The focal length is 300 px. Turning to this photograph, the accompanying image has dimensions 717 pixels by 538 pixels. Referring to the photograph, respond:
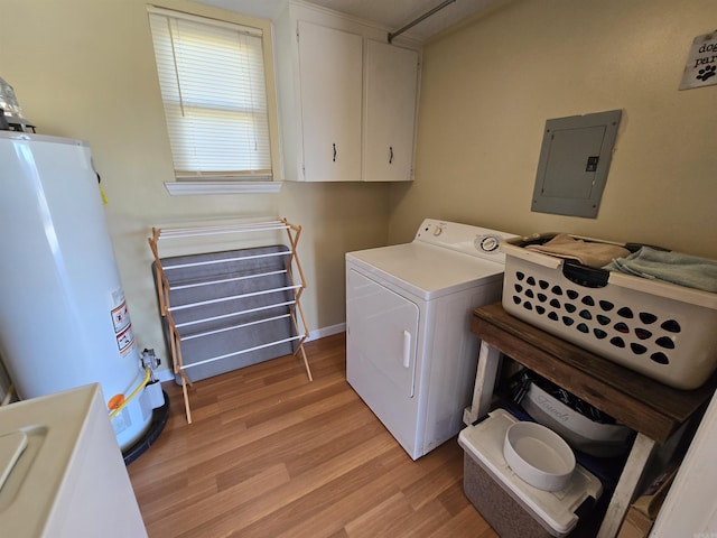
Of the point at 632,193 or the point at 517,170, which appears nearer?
the point at 632,193

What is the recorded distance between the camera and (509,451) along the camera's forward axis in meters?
1.14

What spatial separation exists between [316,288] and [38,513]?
6.91 feet

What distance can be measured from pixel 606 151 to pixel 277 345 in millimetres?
2311

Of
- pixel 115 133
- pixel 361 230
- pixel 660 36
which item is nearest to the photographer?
pixel 660 36

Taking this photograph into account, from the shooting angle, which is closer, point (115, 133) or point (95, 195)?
point (95, 195)

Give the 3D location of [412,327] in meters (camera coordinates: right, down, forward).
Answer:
(0.25, 0.27, 1.34)

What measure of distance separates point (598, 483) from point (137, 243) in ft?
8.28

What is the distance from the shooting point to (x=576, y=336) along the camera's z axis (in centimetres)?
104

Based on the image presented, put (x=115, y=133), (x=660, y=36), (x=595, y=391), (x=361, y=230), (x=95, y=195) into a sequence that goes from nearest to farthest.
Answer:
(x=595, y=391) < (x=660, y=36) < (x=95, y=195) < (x=115, y=133) < (x=361, y=230)

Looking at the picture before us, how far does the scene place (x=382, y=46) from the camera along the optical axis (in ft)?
6.32

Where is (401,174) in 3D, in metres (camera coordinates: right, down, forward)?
(0.33, -0.73, 2.29)

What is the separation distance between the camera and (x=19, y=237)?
110cm

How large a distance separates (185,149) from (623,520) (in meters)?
2.59

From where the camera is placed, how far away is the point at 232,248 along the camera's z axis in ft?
6.97

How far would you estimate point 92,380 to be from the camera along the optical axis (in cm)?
135

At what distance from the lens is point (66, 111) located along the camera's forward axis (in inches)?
59.1

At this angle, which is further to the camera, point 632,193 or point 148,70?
point 148,70

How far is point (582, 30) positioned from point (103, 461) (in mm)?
2236

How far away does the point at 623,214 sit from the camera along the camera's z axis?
1.27 meters

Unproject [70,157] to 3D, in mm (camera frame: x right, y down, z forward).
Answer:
(-1173, -453, 1201)

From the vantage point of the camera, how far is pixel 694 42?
1.04 m

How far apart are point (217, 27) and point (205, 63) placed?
215 millimetres
